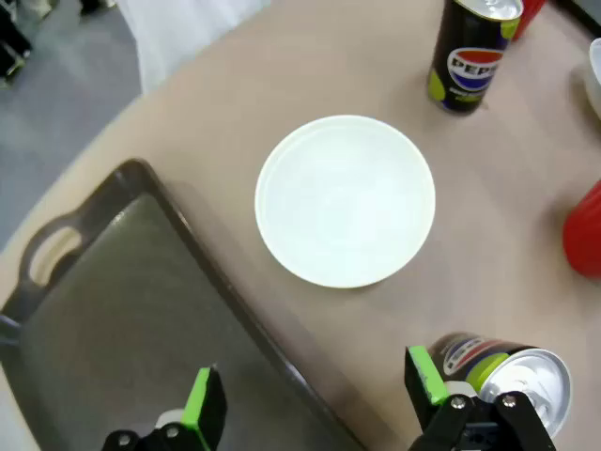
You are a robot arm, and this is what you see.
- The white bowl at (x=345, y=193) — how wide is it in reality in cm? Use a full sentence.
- To fit around the white bowl at (x=345, y=193), the fingers should spread 11.0 cm.
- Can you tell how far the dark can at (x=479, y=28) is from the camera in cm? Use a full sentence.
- From the viewpoint of this photo, the dark can at (x=479, y=28) is 16.1 cm away.
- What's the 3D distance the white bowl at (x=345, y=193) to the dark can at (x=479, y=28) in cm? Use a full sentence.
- Measured point to point, the white bowl at (x=345, y=193) and the dark can at (x=479, y=28) are 13.7 cm apart.
